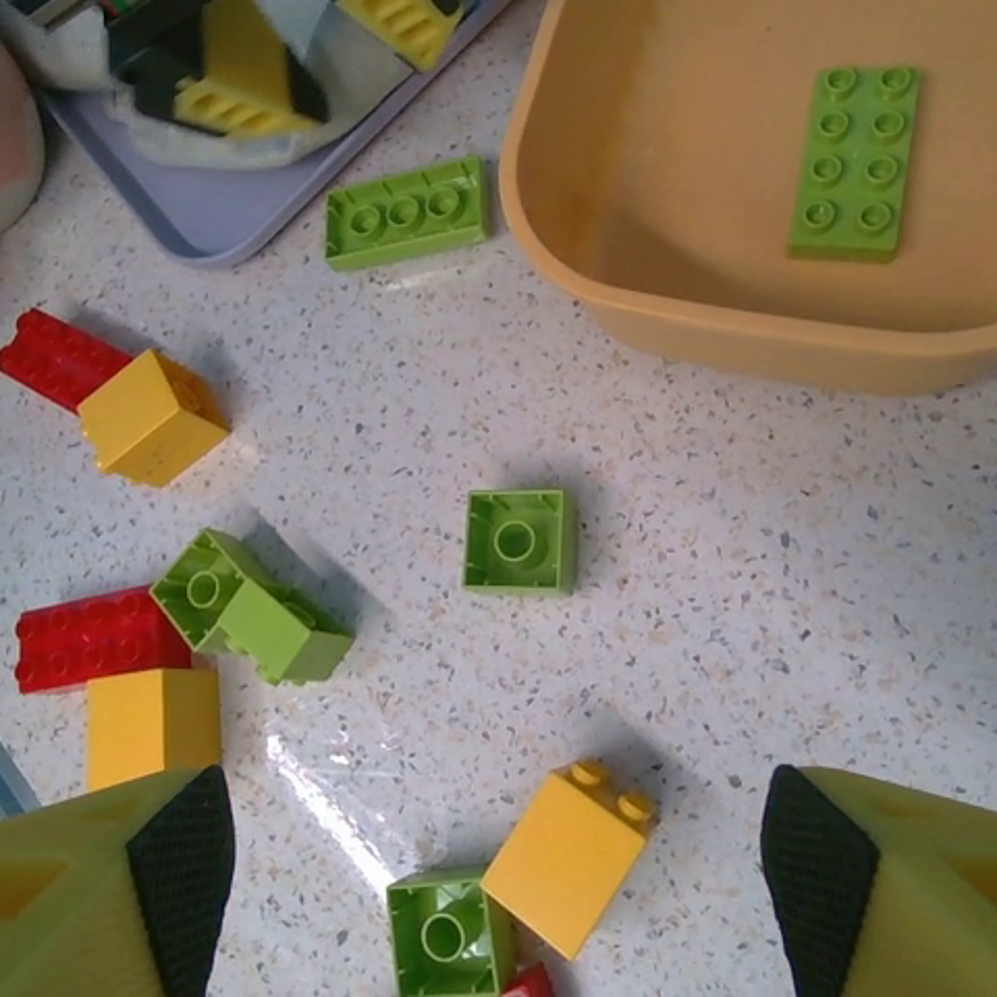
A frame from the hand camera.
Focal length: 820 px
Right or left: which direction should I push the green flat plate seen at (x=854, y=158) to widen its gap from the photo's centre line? Right.
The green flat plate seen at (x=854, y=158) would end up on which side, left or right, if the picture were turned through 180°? Left.
